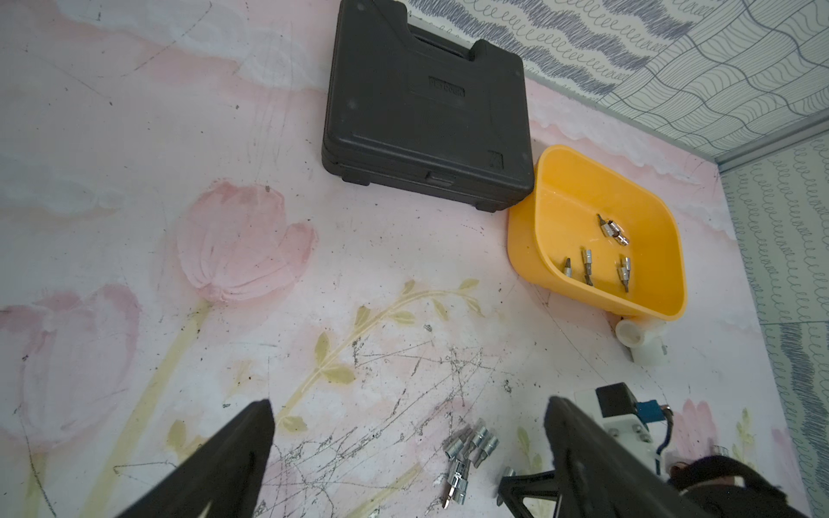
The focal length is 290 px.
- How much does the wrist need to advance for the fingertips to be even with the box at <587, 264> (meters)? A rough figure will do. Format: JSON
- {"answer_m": 0.29}
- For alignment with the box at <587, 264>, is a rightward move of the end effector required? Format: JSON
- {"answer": true}
